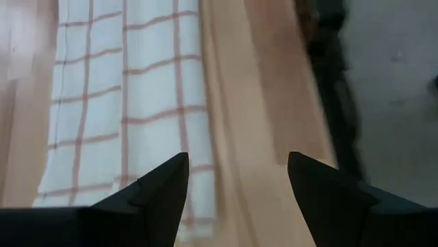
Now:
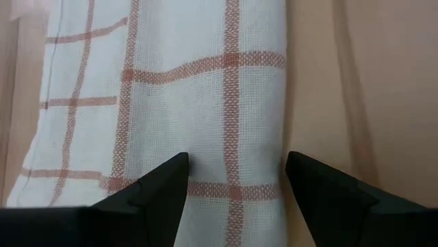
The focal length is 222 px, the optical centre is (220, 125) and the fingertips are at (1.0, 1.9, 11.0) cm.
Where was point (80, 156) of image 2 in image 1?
[86, 177]
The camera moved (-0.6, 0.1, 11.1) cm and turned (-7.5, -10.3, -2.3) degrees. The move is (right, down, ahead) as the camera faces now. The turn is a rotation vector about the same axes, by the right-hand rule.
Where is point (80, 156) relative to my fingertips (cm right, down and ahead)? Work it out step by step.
In image 1: (86, 177)
Lens distortion: small
Corrected for the turn = (86, 177) rotated by (7.5, 10.3, 2.3) degrees = (136, 140)
Disparity in x = 136 - 80 = 56 px
Pixels from centre = 136 - 220 = -84 px
Depth = (focal length * move right - pixels from centre * move ahead) / disparity = (222 * (-0.6) - (-84) * 11.1) / 56 = (-133.2 - (-932.4)) / 56 = 799.2 / 56 = 14.3 cm
Right of the camera = (x - centre x) * depth / focal length = (80 - 220) * 14.3 / 222 = -9.0 cm
Down from the camera = (y - centre y) * depth / focal length = (156 - 125) * 14.3 / 222 = 2.0 cm
Offset = (right, down, depth) - fingertips = (-9.0, 2.0, 14.3) - (1.0, 1.9, 11.0) = (-10.0, 0.1, 3.3) cm
Is that point where the fingertips would close? no
